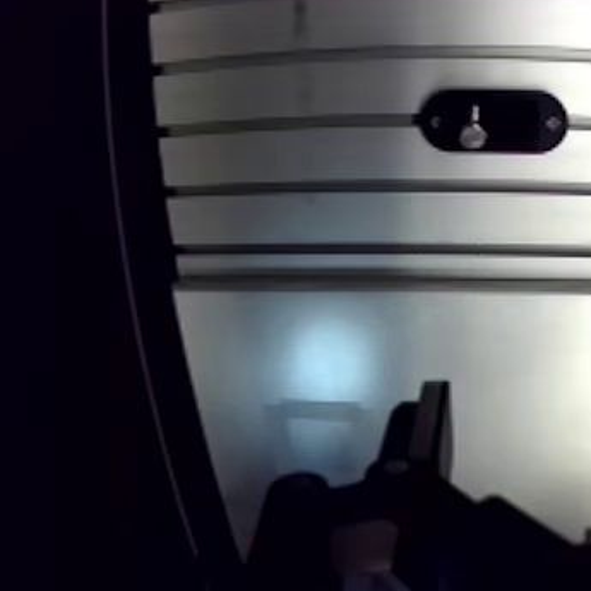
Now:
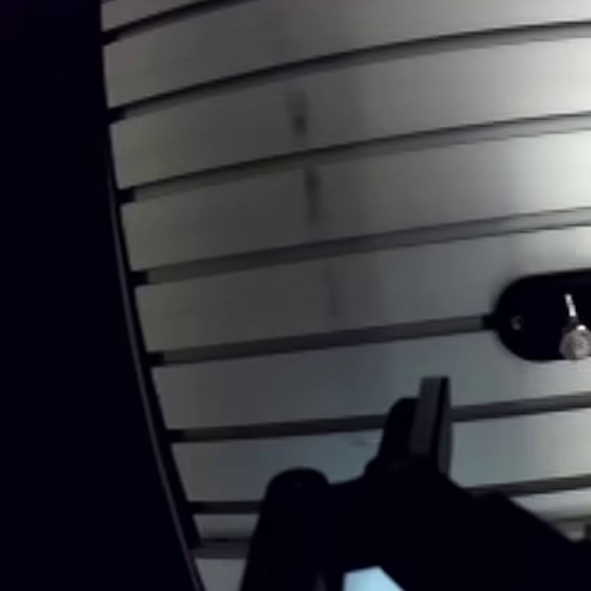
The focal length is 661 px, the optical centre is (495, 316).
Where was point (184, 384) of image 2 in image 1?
[183, 152]
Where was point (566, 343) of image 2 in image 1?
[464, 136]
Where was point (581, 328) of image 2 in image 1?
[476, 126]
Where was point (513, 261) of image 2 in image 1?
[439, 77]
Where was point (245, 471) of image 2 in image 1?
[223, 221]
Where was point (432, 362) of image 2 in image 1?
[372, 146]
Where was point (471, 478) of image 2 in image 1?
[391, 236]
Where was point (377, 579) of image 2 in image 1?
[311, 311]
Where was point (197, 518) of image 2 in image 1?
[179, 258]
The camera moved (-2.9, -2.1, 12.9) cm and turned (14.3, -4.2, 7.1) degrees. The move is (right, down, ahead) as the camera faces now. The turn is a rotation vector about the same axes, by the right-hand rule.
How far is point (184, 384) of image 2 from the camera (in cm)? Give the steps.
Same point in image 1: (183, 152)
Lens distortion: too large to triangulate
Estimated depth ~ 36.2 cm
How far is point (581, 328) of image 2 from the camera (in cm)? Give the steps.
Same point in image 1: (476, 126)
Lens distortion: too large to triangulate
Estimated depth ~ 29.8 cm
